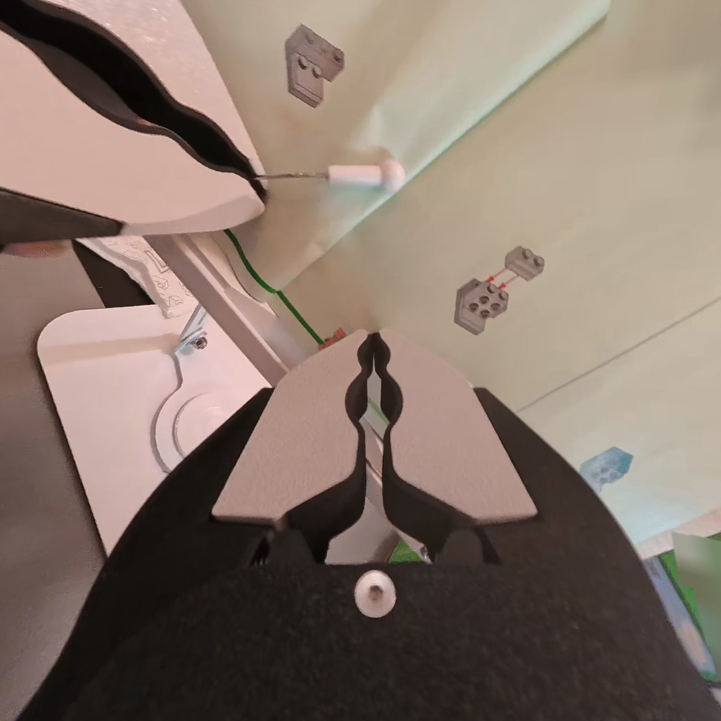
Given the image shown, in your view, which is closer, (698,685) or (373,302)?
(698,685)

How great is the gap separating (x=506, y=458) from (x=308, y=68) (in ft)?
0.407

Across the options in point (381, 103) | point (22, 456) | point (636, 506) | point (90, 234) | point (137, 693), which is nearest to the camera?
point (137, 693)

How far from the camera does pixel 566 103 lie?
0.100m

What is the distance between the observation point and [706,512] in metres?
0.144

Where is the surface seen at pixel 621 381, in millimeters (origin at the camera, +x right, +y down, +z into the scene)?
(98, 8, 122)

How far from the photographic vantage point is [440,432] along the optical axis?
0.267ft

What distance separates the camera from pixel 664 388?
0.400ft

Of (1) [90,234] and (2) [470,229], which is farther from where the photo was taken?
(2) [470,229]

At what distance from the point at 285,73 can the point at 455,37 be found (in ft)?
0.170

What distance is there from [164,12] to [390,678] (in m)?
0.135

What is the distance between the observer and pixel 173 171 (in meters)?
0.087

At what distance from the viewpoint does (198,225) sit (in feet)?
0.326

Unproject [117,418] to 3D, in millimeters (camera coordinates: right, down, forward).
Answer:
(-165, 40, 241)

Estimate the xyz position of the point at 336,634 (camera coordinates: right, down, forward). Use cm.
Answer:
(-0.3, 3.7, 4.6)

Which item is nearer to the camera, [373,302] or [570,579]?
[570,579]

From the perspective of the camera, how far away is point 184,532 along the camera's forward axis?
0.063m

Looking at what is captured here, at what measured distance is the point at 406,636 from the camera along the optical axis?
4.6cm

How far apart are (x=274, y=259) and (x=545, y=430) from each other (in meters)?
0.124

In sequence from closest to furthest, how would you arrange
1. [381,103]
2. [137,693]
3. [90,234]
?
[137,693] < [90,234] < [381,103]

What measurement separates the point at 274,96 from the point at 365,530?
0.348 metres

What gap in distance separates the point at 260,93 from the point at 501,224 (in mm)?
88

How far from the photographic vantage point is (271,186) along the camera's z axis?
119 millimetres
